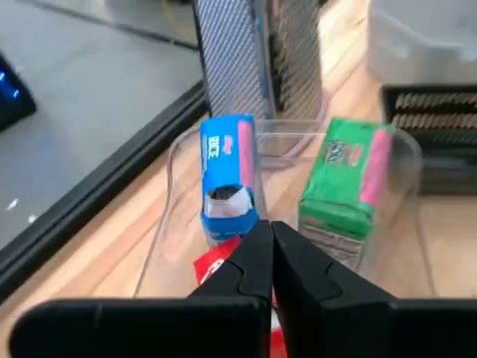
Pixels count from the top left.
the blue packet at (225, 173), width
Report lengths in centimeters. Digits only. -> 3.0
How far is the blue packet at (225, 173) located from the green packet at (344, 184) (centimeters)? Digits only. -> 6.3
